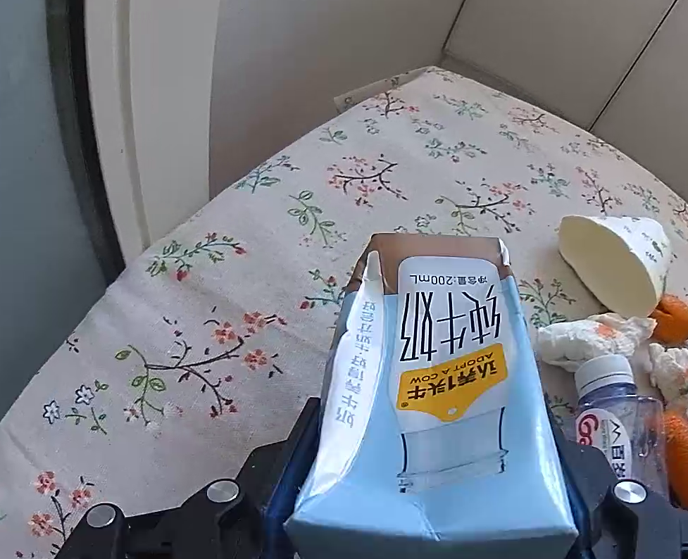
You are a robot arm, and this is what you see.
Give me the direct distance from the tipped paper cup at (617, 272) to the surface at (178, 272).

260 millimetres.

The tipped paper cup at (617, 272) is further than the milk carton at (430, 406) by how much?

148 millimetres.

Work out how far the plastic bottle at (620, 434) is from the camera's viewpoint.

154 millimetres.

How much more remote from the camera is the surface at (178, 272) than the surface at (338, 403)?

119 millimetres.

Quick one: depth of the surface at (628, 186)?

350 millimetres.

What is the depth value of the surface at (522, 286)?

256 millimetres.

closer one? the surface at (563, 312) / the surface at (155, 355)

The surface at (155, 355).

